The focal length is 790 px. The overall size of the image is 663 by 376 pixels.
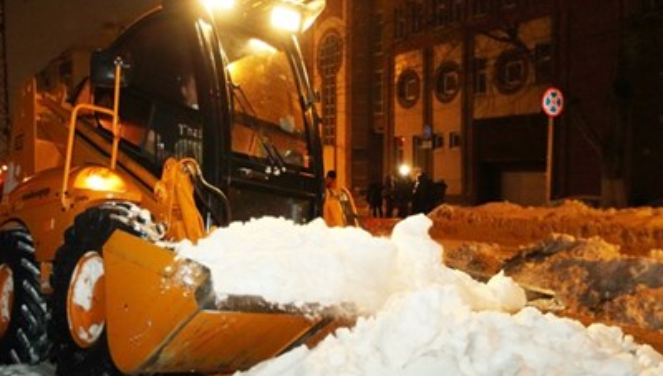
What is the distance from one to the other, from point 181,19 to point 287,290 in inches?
94.5

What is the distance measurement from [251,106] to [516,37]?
23832mm

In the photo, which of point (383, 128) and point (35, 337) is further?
point (383, 128)

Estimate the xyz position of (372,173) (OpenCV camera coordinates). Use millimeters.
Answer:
(2015, -758, 39987)

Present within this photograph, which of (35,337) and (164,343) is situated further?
(35,337)

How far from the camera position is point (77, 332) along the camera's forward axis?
538cm

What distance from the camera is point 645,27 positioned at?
1021 inches

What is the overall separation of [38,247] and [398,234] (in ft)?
9.66

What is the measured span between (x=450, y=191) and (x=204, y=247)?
29.5m

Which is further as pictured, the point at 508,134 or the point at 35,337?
the point at 508,134

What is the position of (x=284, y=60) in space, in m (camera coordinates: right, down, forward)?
(-0.39, -1.05, 6.49)

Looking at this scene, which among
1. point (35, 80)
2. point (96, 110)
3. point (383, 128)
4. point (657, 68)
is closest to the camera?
point (96, 110)

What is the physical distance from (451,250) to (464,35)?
2033cm

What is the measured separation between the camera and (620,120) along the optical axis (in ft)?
86.4

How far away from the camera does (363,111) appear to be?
39.5m

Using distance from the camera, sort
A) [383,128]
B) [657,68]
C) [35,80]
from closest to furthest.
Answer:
[35,80] → [657,68] → [383,128]

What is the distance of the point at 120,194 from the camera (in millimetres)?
5746

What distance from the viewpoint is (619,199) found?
995 inches

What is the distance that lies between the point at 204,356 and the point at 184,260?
82 centimetres

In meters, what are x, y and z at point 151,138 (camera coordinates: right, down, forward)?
(-1.40, -0.39, 6.06)

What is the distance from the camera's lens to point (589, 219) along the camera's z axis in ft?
55.2

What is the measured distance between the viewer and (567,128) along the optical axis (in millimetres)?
28348

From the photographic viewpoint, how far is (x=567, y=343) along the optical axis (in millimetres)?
4687
